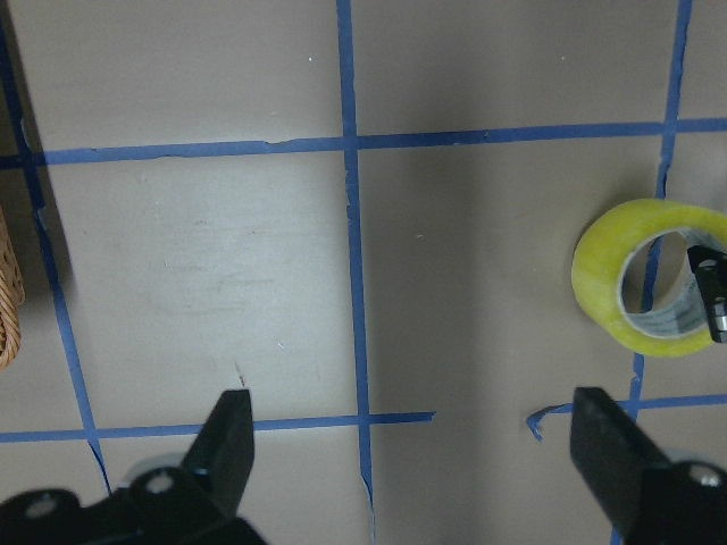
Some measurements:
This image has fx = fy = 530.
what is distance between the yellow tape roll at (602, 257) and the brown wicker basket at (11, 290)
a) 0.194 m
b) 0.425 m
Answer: b
